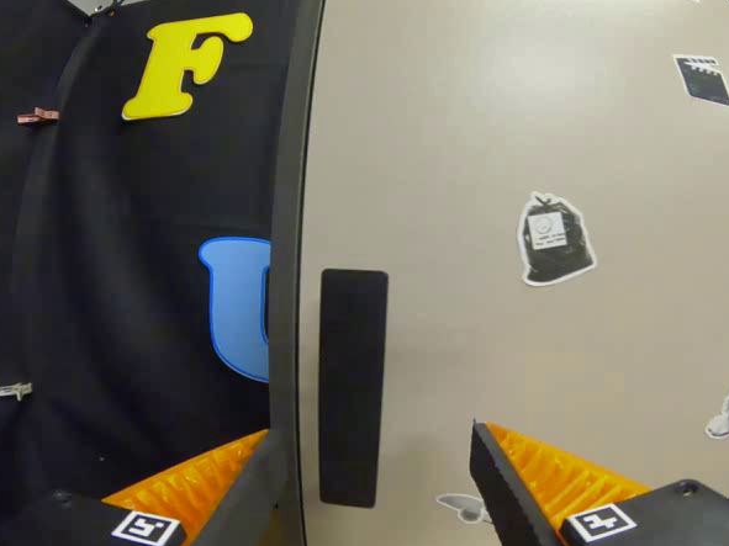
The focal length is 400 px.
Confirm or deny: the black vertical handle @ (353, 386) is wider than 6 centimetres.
No
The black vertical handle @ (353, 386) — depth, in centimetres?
Approximately 18.8 centimetres
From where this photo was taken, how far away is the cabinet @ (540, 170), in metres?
Approximately 0.181 metres
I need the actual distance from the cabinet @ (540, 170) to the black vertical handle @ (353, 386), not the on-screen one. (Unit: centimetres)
Approximately 15.4 centimetres
